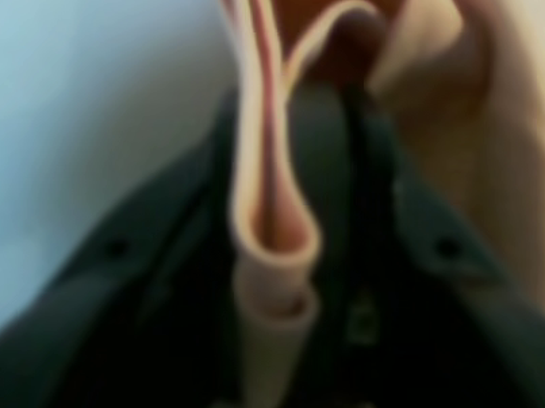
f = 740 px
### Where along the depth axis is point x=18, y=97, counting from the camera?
roughly 11.6 cm

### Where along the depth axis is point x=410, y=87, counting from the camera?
roughly 13.1 cm

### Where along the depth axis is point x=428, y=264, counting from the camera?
roughly 8.5 cm

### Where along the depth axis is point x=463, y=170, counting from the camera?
roughly 13.2 cm

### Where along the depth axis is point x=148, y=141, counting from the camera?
roughly 12.1 cm

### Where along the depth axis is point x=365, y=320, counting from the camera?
roughly 10.0 cm

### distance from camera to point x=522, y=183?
roughly 13.0 cm

